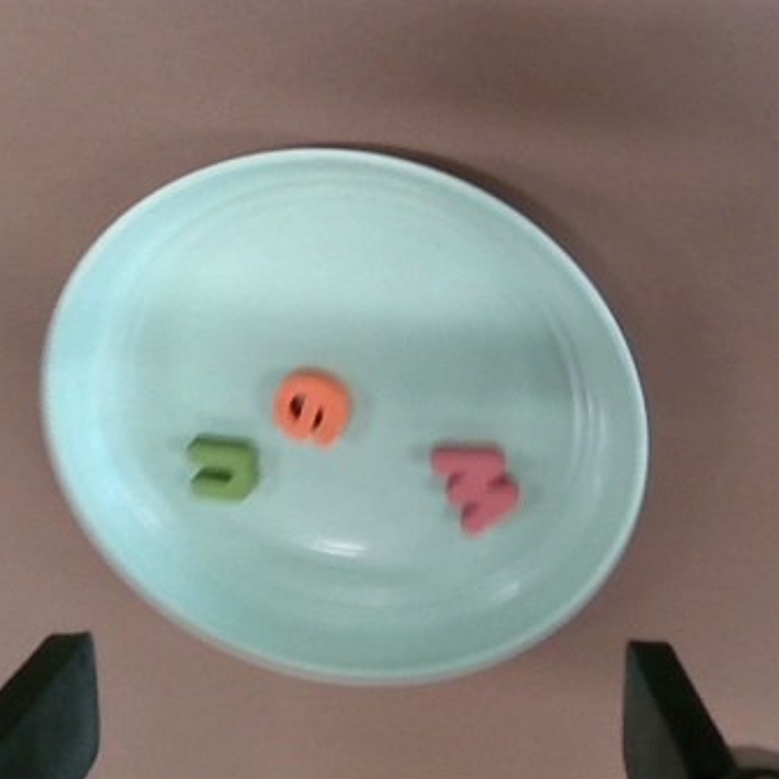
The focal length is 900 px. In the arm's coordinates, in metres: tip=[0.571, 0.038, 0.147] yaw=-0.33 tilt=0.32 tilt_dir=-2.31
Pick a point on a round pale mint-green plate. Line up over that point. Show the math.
Round pale mint-green plate: at (362, 267)
Spot straight below the gripper: (446, 341)
Error right in the image ≈ -0.026 m
Error up in the image ≈ 0.025 m
Image right, in the arm's axes = (cos(yaw), sin(yaw)) = (cos(-0.33), sin(-0.33)) = (0.946, -0.324)
Image up, in the arm's axes = (-sin(yaw), cos(yaw)) = (0.324, 0.946)
Move = error right · image right + error up · image up = -0.026 · (0.946, -0.324) + 0.025 · (0.324, 0.946) = (-0.016, 0.032) m
Goal = tip + move = (0.571, 0.038) + (-0.016, 0.032) = (0.555, 0.070) m
Distance to move = √((-0.016)² + 0.032²) = 0.036 m
Lined up before the move (within 0.02 m)? 0.036 ≥ 0.02, so no
